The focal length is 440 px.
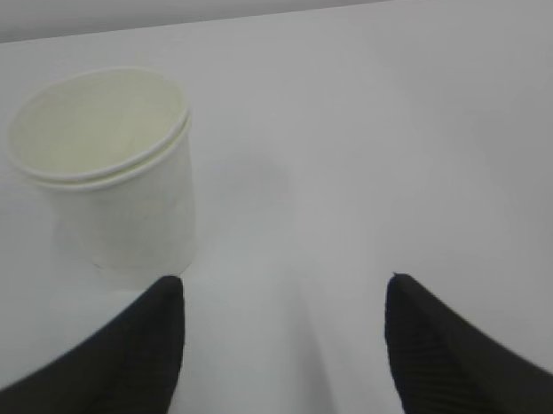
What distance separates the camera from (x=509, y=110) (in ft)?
1.07

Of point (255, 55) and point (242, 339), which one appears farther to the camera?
point (255, 55)

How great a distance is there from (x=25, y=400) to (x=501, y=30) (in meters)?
0.48

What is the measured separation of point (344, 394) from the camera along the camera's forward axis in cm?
18.2

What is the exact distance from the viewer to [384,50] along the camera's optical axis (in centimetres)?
39.6

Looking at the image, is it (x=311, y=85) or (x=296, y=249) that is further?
(x=311, y=85)

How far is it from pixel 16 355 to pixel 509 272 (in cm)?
23.5

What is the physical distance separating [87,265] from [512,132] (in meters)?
0.29

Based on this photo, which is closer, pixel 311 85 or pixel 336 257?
pixel 336 257

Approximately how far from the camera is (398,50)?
39.5 cm

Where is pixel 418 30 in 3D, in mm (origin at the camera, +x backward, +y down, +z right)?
(-424, -173, 139)

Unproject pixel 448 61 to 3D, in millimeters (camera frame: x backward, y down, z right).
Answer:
(-381, -127, 151)

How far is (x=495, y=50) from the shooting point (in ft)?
1.29

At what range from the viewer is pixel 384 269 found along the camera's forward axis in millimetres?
226

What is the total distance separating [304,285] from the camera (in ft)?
0.72

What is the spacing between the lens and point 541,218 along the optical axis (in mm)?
250

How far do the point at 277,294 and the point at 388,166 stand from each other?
0.12 metres

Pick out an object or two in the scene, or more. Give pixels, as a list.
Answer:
- cup (109,172)
